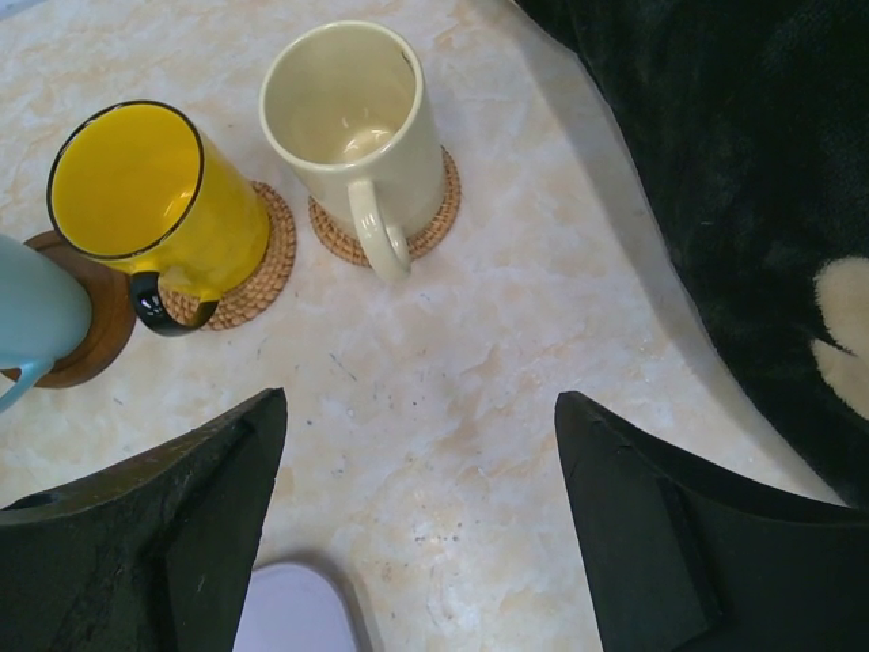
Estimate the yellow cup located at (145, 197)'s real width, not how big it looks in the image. About 79 mm.
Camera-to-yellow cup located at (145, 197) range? About 324 mm.
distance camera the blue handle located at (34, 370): About 312 mm.
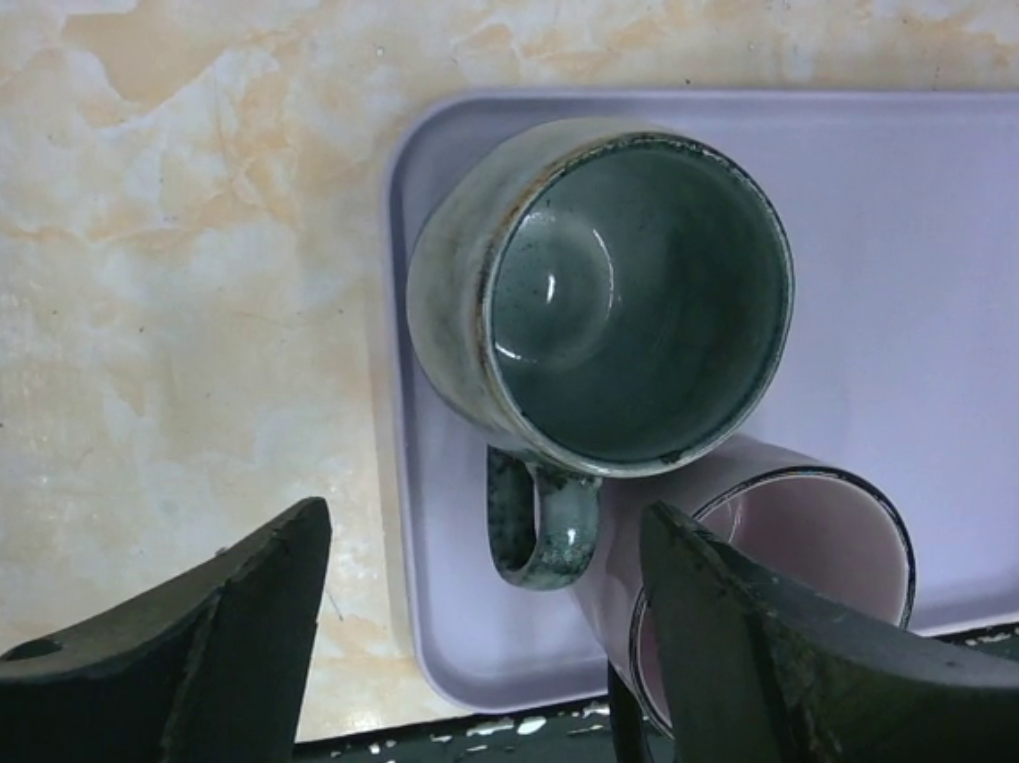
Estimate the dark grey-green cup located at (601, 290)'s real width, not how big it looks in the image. About 85 mm.
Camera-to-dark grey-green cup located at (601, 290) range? About 239 mm.
